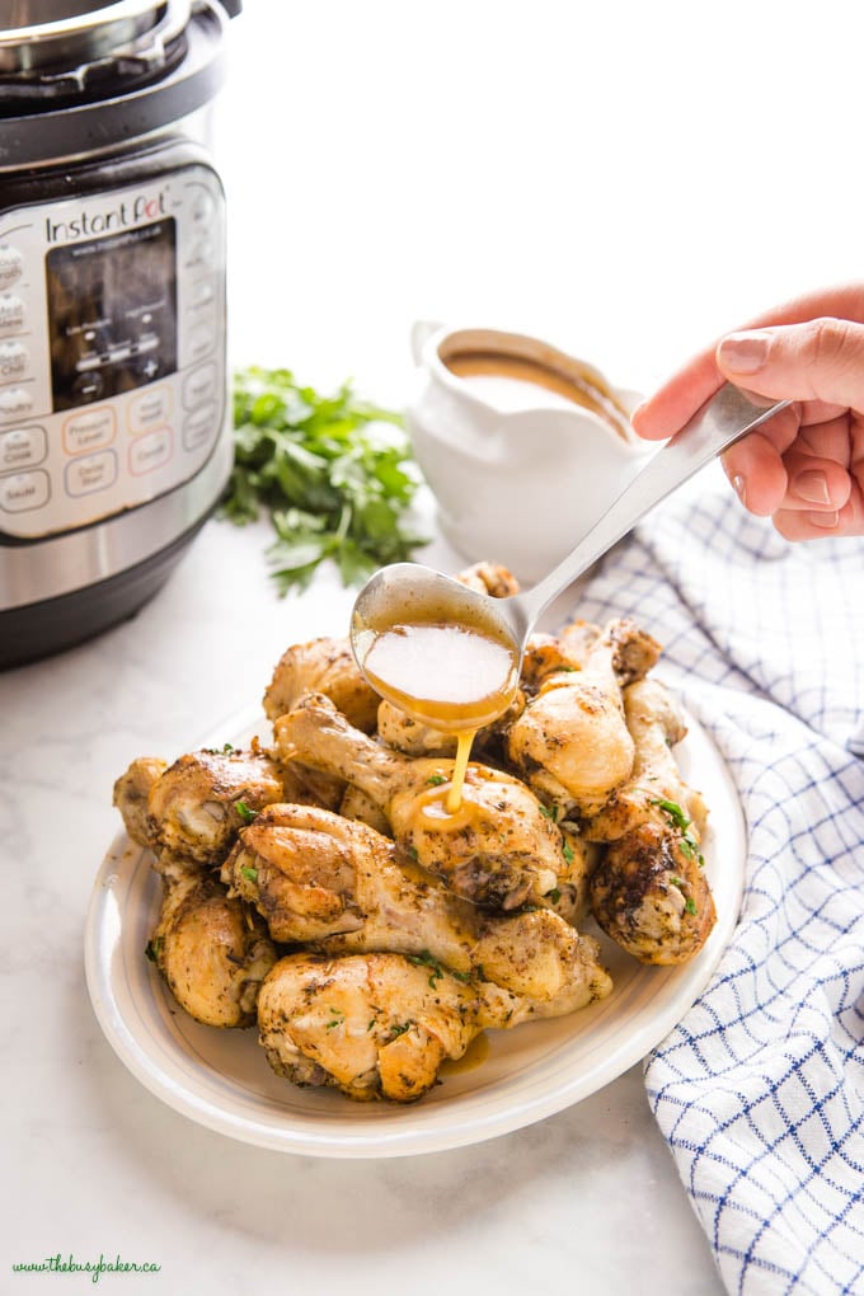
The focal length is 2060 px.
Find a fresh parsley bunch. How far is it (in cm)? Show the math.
Pixel: (320, 475)
Edges: (243, 370), (383, 564)
Size in the image = √((383 - 243)² + (564 - 370)²) = 239 px
True size ≈ 10.7 cm
Distance = focal length × true size / size in the image = 2060 × 10.7 / 239 = 92.2 cm
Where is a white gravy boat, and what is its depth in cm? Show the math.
Pixel: (516, 444)
Edges: (425, 322), (581, 536)
Size in the image = √((581 - 425)² + (536 - 322)²) = 265 px
True size ≈ 10.9 cm
Distance = focal length × true size / size in the image = 2060 × 10.9 / 265 = 84.7 cm
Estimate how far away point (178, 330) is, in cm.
74.9
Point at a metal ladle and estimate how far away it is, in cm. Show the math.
Pixel: (615, 522)
Edges: (355, 654), (787, 402)
Size in the image = √((787 - 355)² + (654 - 402)²) = 500 px
True size ≈ 16.7 cm
Distance = focal length × true size / size in the image = 2060 × 16.7 / 500 = 68.8 cm
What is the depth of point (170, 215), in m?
0.721
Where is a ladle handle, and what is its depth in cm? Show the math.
Pixel: (657, 483)
Edges: (525, 607), (752, 395)
Size in the image = √((752 - 525)² + (607 - 395)²) = 311 px
True size ≈ 10.3 cm
Distance = focal length × true size / size in the image = 2060 × 10.3 / 311 = 68.2 cm
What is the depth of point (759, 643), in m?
0.831
